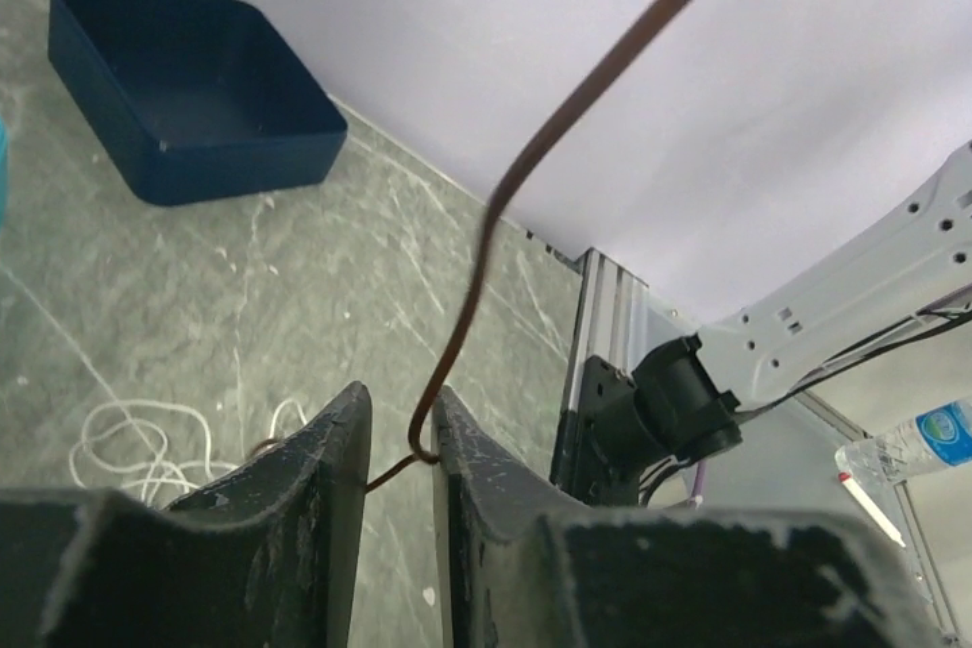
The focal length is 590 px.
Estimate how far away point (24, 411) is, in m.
0.317
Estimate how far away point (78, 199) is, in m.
0.408
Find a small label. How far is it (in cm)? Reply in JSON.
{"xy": [940, 424], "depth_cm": 65.9}
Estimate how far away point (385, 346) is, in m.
0.474
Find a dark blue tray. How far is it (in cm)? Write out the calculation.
Location: (212, 115)
Edges: (76, 102), (332, 102)
Span in pixels = 332 - 76 = 256 px
True span ~ 20.5 cm
Distance = focal length * true span / span in pixels = 590 * 20.5 / 256 = 47.2 cm
